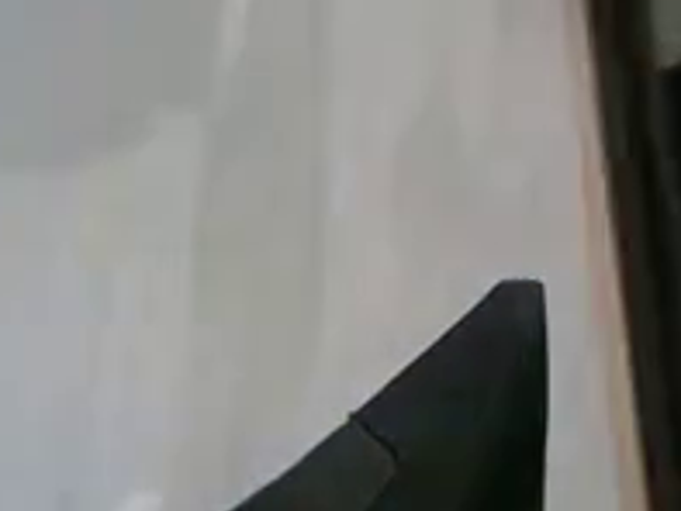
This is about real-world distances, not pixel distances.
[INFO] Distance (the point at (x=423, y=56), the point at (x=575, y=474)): 0.11m
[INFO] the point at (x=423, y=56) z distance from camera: 0.28m
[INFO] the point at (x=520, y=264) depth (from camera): 0.27m
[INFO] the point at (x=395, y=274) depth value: 0.26m
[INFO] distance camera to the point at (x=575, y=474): 0.25m
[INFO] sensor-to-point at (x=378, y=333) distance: 0.25m
